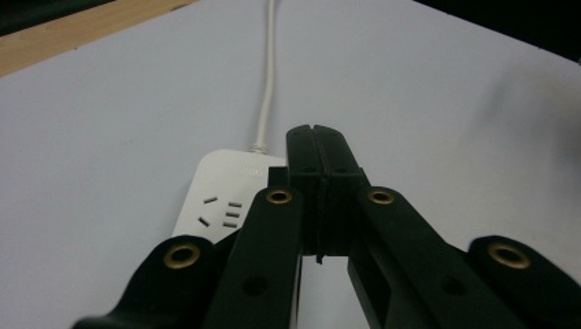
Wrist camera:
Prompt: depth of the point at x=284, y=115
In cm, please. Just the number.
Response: 27.2

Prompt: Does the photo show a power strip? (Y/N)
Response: Y

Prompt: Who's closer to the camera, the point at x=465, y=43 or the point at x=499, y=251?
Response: point at x=499, y=251

